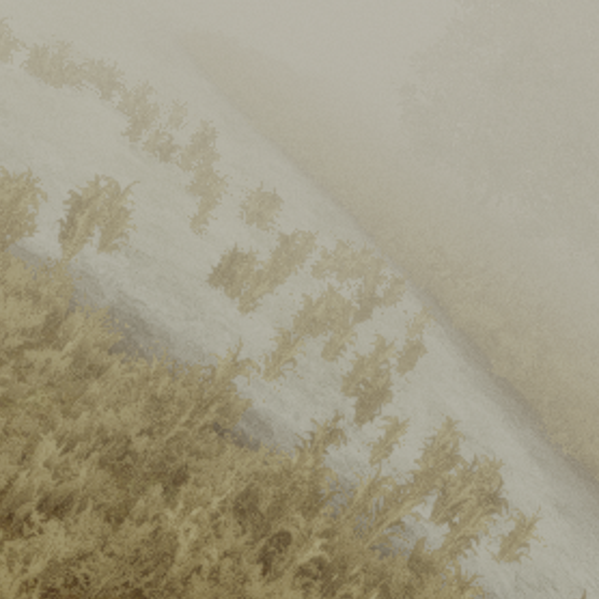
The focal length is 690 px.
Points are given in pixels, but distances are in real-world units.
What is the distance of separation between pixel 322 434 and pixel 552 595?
361cm

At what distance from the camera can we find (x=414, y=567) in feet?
20.3

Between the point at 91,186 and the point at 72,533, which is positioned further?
the point at 91,186

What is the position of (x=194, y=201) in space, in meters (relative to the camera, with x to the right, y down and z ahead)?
(-1.81, -1.85, 13.08)

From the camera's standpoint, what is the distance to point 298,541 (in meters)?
5.42

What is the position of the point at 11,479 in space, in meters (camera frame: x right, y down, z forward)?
(-1.90, 1.19, 5.31)

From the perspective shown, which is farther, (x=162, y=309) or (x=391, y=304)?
(x=391, y=304)

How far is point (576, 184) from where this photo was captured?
26.2 m

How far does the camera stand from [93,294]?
8066 mm

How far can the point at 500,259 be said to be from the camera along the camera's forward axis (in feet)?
72.0

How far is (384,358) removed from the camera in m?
10.1

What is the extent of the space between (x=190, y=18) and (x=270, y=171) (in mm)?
22534

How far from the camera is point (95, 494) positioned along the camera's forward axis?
5.17 meters

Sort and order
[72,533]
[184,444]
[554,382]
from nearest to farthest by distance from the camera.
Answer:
[72,533], [184,444], [554,382]

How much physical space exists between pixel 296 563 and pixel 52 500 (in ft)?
5.70

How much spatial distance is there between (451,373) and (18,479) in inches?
345

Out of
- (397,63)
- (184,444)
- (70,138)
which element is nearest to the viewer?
(184,444)

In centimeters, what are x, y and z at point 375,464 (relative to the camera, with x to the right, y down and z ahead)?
(97, 192, 836)

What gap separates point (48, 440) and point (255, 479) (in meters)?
1.70

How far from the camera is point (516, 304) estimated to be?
17.4 metres

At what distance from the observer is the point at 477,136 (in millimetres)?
29227

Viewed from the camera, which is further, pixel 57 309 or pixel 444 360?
pixel 444 360
